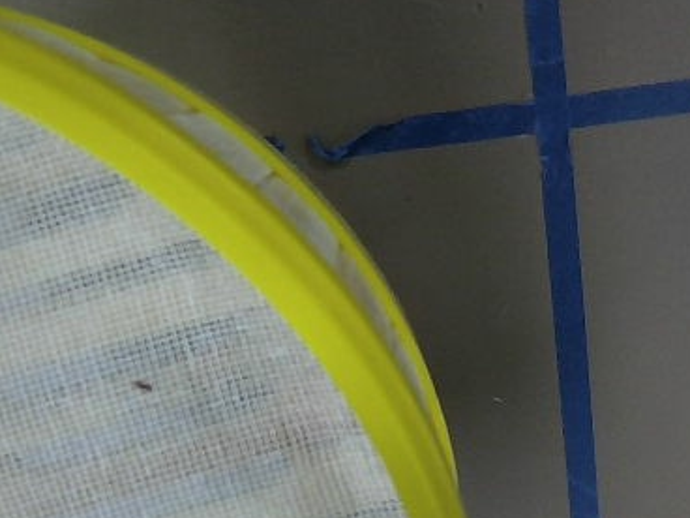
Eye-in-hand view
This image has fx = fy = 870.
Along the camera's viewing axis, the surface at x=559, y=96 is 0.261 meters out.
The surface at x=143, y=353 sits 0.160 meters from the camera.
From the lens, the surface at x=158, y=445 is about 0.168 meters away.
